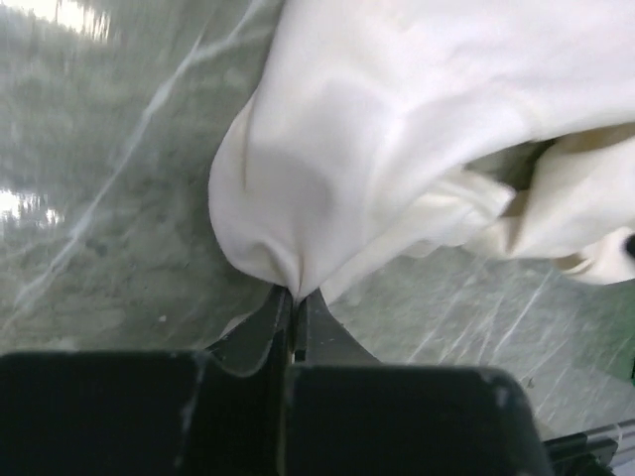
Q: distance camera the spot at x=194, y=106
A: 14.0 centimetres.
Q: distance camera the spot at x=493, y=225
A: 20.1 centimetres.
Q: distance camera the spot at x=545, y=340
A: 32.8 centimetres.
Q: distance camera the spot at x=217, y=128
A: 14.6 centimetres.
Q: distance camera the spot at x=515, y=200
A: 20.8 centimetres.
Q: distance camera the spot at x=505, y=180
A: 22.6 centimetres.
